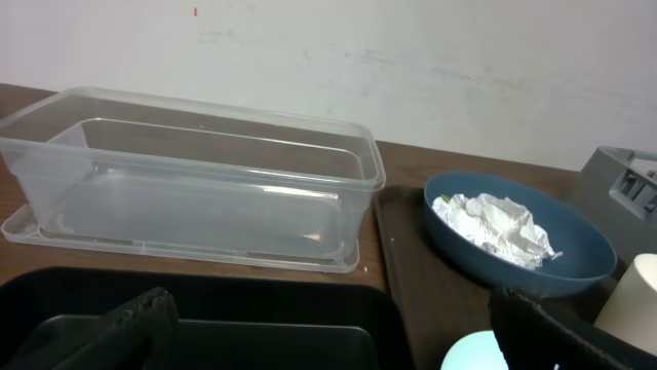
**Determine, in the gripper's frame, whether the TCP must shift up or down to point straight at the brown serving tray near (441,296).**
down

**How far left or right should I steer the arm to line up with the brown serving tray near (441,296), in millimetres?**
107 mm right

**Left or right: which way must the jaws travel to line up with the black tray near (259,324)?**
left

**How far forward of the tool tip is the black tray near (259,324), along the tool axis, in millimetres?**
around 117 mm

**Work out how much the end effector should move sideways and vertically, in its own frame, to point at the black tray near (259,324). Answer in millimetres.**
56 mm left; 142 mm down

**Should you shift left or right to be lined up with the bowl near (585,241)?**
right

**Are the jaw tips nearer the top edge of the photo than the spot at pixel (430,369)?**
yes

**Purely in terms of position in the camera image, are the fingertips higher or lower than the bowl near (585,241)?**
lower

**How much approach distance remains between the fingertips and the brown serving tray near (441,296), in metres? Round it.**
around 0.17 m

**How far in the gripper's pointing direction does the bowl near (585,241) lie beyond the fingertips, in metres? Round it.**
around 0.24 m

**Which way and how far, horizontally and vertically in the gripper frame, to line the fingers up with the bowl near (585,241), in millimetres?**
287 mm right; 148 mm down

